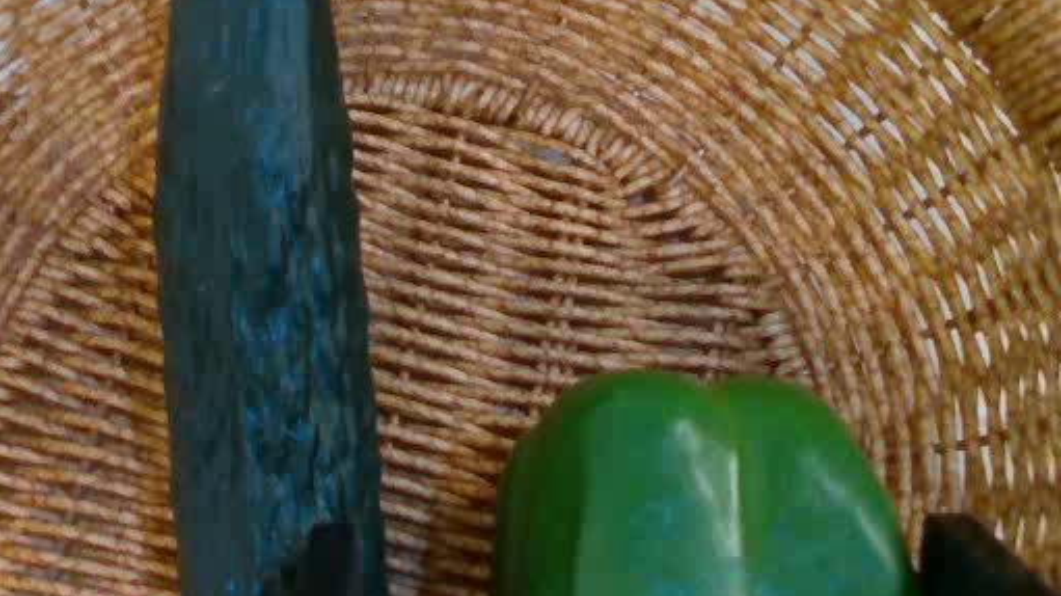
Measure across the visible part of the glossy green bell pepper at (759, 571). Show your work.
Actual size: about 6.7 cm
Opposite edges: (495, 565), (913, 576)
Size in the image = sqrt((913 - 495)^2 + (576 - 565)^2) = 418 px
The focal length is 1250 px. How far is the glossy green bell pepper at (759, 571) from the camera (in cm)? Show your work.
Depth = focal length * actual size / size in the image = 1250 * 6.7 / 418 = 20.0 cm
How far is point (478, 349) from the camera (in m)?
0.260
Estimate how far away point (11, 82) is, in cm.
25.2
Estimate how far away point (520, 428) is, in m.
0.254
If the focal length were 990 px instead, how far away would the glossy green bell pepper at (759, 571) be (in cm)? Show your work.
Depth = focal length * actual size / size in the image = 990 * 6.7 / 418 = 15.9 cm
